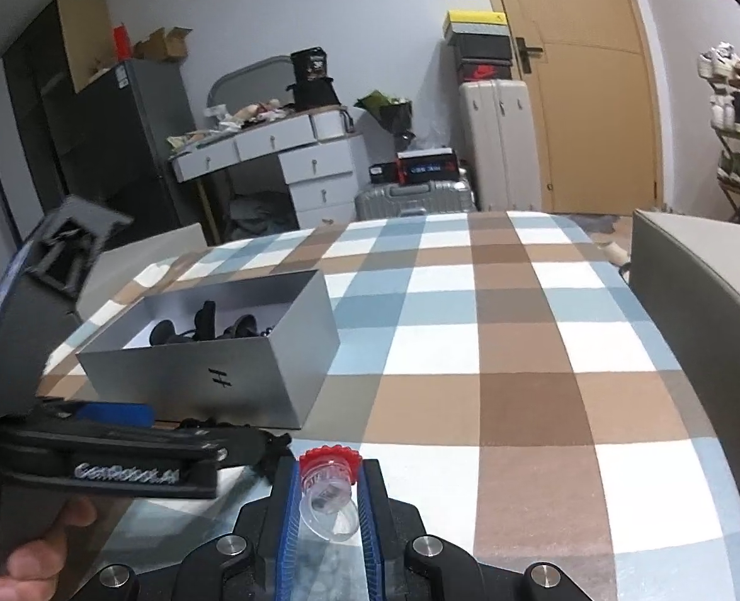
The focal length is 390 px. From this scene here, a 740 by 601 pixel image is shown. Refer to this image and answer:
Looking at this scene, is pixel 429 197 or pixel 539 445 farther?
pixel 429 197

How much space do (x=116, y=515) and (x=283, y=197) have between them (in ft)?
6.917

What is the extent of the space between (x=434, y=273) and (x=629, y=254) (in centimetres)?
134.7

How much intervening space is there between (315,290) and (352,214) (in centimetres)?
163.2

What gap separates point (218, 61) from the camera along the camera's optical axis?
193.8 cm

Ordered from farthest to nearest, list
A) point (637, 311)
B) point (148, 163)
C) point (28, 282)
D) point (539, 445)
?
point (148, 163), point (637, 311), point (539, 445), point (28, 282)

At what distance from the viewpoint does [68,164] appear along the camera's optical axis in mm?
1911

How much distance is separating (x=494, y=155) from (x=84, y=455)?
5.597ft

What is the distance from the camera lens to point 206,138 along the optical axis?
177.4cm

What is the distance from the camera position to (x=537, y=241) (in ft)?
1.449

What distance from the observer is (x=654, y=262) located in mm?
326

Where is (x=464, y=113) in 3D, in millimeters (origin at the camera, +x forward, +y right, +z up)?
(1586, 436, 858)

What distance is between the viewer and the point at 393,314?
0.331 m

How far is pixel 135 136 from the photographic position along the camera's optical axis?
5.697 feet

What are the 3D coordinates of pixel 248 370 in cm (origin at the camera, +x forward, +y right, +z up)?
(20.5, -6.7, -3.8)

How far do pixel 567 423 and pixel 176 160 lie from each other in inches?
85.10

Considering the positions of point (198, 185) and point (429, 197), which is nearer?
point (429, 197)

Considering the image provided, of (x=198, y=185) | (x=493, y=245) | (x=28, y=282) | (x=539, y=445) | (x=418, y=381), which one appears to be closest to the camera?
(x=28, y=282)

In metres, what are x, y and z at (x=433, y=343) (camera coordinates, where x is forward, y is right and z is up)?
(0.280, 0.046, -0.031)

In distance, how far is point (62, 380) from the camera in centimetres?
34.5

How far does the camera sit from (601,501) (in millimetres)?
138

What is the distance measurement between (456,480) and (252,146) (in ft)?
6.108

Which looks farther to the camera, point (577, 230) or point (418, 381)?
point (577, 230)
